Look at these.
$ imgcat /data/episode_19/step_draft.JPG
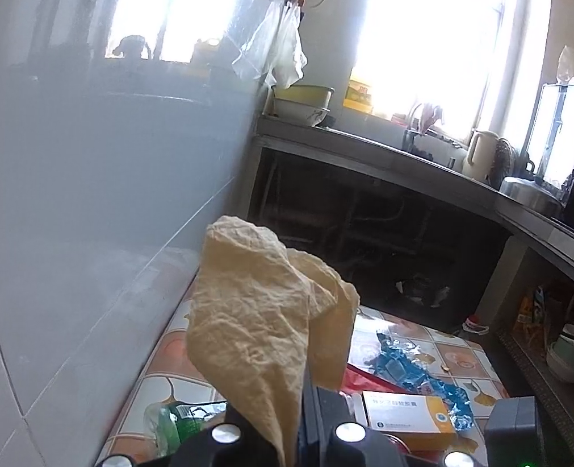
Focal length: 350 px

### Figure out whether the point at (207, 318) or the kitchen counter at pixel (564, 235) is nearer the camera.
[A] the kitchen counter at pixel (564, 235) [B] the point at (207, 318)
[B] the point at (207, 318)

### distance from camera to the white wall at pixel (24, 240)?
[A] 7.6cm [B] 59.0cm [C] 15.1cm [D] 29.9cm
[C] 15.1cm

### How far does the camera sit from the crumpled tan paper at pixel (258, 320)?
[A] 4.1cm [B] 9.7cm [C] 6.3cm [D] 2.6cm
[B] 9.7cm

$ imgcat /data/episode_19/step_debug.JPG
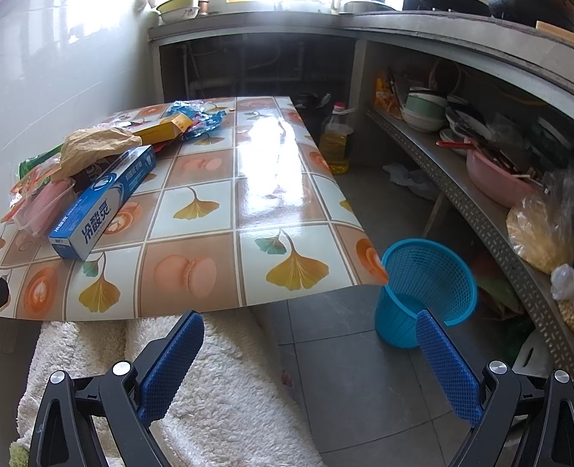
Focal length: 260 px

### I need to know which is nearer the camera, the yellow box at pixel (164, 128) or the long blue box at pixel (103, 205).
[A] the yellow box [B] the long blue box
[B] the long blue box

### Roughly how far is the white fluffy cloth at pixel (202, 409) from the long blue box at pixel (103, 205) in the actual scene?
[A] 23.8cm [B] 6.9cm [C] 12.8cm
[A] 23.8cm

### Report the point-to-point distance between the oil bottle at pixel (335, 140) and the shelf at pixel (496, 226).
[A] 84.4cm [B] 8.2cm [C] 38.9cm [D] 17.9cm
[A] 84.4cm

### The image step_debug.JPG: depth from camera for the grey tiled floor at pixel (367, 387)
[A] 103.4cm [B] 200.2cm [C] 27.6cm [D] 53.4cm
[D] 53.4cm

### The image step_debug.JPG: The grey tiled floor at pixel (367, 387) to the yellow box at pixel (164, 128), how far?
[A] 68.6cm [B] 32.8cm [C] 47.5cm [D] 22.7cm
[A] 68.6cm

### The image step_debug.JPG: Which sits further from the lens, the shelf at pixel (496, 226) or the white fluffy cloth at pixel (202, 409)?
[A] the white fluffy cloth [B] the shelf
[B] the shelf

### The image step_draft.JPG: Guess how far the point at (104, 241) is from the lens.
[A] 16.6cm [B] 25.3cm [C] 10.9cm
[B] 25.3cm

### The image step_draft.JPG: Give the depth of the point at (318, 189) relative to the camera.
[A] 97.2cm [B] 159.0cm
[B] 159.0cm

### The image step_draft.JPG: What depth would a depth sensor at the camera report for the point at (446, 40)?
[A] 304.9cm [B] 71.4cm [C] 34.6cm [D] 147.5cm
[D] 147.5cm

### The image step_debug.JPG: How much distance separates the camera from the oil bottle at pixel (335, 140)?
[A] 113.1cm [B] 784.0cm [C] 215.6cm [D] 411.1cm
[A] 113.1cm

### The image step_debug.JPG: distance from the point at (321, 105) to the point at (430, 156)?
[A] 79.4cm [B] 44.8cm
[A] 79.4cm

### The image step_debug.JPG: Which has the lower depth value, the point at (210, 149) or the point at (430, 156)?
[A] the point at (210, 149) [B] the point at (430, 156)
[A] the point at (210, 149)

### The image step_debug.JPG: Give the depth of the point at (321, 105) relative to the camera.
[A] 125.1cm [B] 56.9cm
[A] 125.1cm

